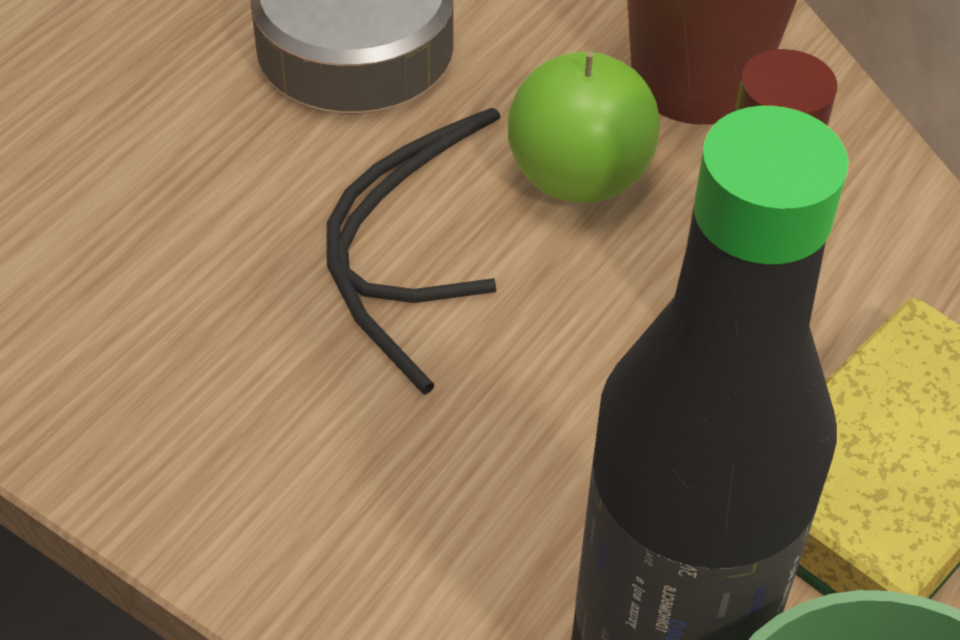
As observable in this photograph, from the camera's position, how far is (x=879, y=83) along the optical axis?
686 millimetres

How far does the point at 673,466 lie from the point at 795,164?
8.6 cm

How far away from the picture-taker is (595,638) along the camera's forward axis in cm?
46.2

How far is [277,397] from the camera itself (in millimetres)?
578

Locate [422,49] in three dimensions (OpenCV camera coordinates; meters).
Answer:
(-0.024, -0.111, 0.656)

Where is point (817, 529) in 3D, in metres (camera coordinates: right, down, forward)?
(0.108, 0.067, 0.512)

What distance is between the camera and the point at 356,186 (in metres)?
0.638

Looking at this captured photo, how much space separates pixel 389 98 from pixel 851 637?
12.86 inches

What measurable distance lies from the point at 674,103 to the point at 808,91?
0.541 feet

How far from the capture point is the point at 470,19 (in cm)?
71.2

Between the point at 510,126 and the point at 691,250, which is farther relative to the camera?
the point at 510,126

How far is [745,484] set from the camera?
381mm

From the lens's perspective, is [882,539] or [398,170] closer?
[882,539]

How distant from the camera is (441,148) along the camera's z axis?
2.147ft

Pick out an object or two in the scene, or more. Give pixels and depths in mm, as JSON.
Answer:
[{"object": "bottle", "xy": [720, 403], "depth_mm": 370}]

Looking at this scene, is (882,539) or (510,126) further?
(510,126)

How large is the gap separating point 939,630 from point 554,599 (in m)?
0.146

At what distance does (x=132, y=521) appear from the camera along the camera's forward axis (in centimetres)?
54.4
